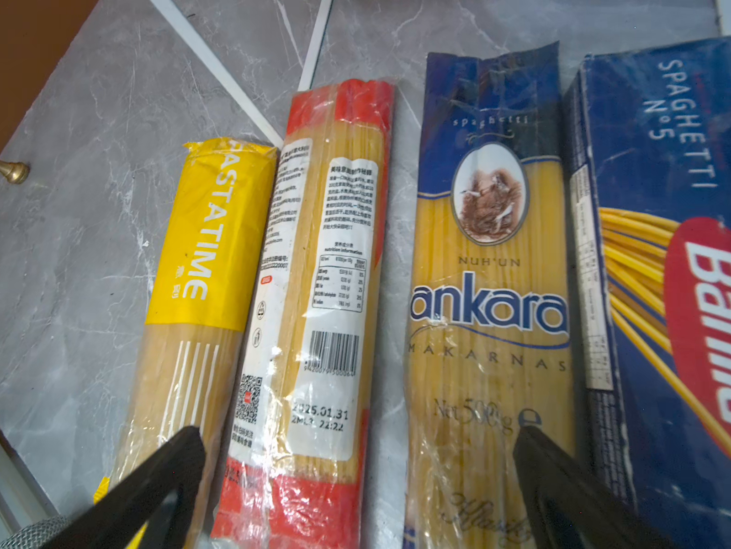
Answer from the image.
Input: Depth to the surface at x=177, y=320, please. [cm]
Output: 20.4
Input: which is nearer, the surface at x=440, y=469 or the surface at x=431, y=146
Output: surface at x=440, y=469
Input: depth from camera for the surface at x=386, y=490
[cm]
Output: 17.0
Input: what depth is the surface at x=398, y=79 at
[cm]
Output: 24.5
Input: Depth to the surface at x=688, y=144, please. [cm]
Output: 13.3
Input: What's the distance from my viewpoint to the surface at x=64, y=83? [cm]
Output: 44.7
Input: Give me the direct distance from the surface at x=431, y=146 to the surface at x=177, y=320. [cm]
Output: 19.3
